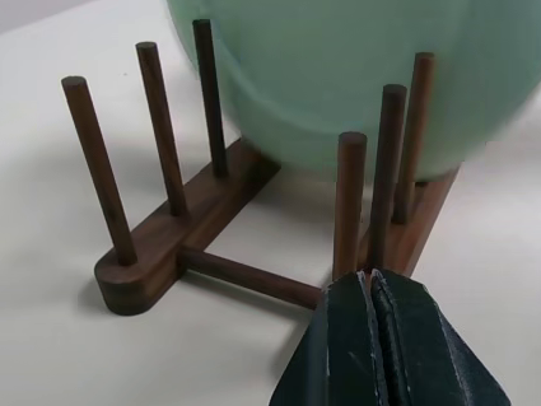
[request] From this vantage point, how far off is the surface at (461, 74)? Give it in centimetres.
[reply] around 19.3 centimetres
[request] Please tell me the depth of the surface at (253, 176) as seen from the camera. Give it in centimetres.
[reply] around 28.0 centimetres
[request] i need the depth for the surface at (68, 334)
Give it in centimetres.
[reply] around 20.7 centimetres
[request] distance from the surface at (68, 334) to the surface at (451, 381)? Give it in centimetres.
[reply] around 18.2 centimetres
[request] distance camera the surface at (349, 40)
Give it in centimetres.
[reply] around 20.7 centimetres
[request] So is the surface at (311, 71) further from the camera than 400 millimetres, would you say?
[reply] nope
